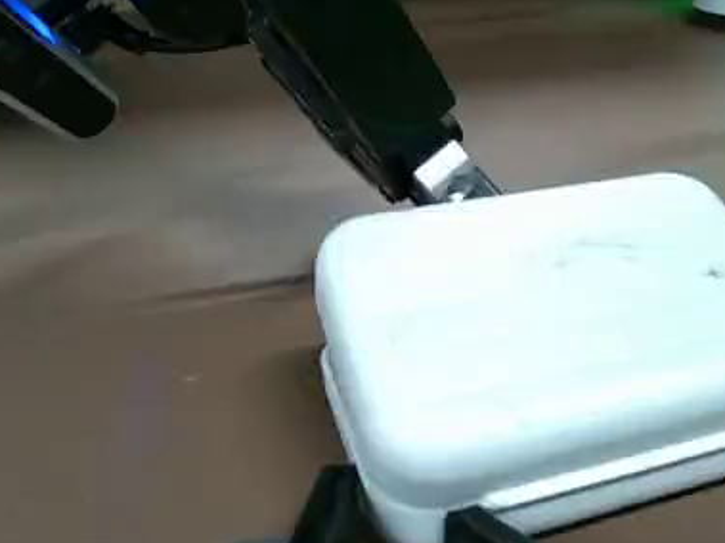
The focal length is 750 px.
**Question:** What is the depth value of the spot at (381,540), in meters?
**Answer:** 0.162 m from the camera.

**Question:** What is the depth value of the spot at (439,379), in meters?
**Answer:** 0.144 m from the camera.

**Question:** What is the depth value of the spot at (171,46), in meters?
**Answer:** 0.248 m from the camera.

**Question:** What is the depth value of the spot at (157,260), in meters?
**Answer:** 0.291 m from the camera.

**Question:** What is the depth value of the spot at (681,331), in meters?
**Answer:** 0.148 m from the camera.

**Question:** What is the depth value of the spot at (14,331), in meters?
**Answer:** 0.253 m from the camera.

